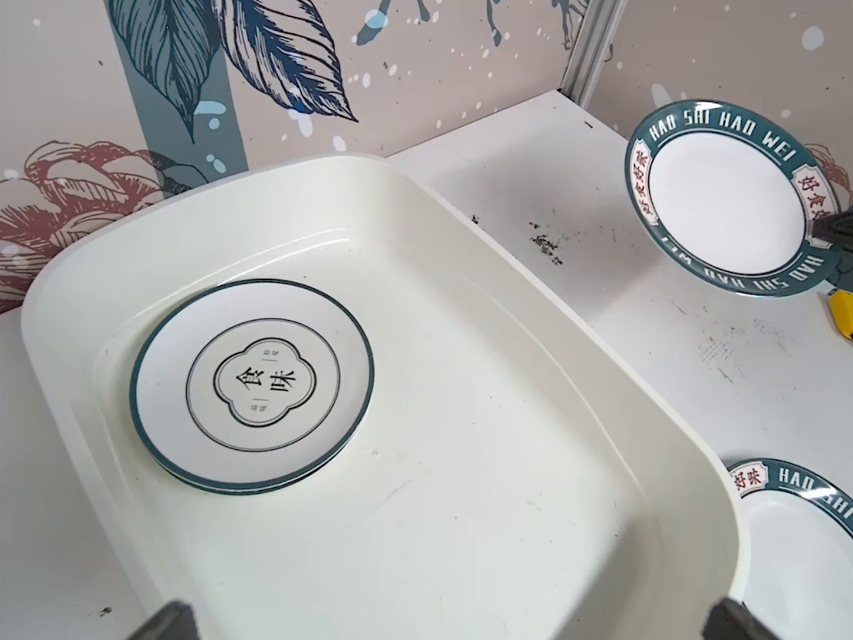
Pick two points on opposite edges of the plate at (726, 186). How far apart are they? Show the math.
Physical size ≈ 18.1 cm
Opposite edges: (640, 122), (828, 275)
Size in the image = √((828 - 640)² + (275 - 122)²) = 242 px
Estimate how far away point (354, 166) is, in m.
0.488
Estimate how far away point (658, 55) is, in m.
0.757
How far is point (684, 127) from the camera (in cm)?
44.3
